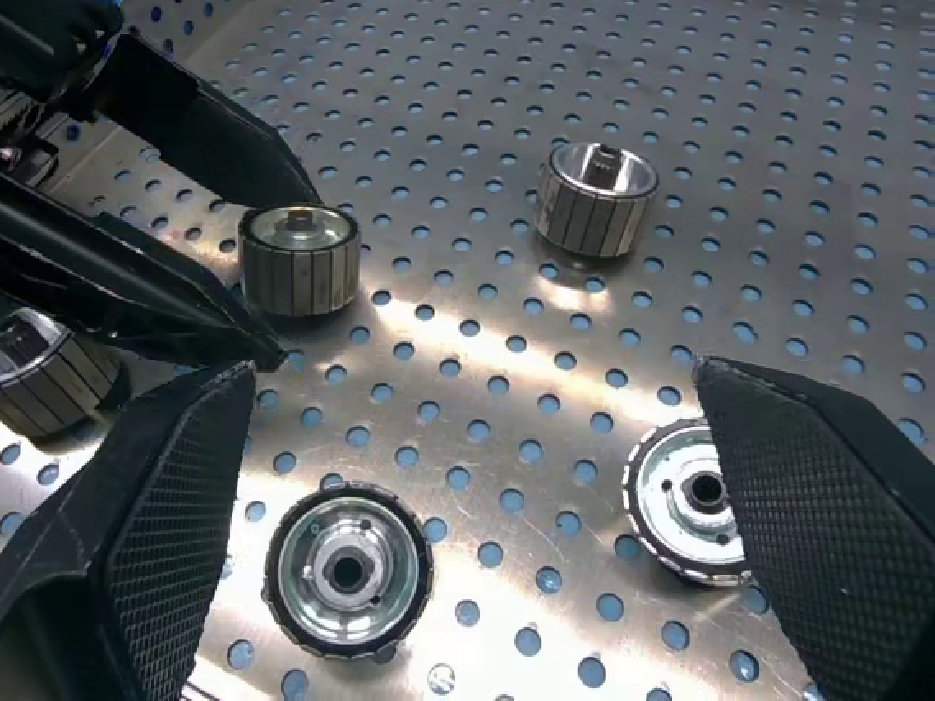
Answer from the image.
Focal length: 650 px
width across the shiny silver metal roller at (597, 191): 3.4 cm
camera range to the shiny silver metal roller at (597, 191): 20.6 cm
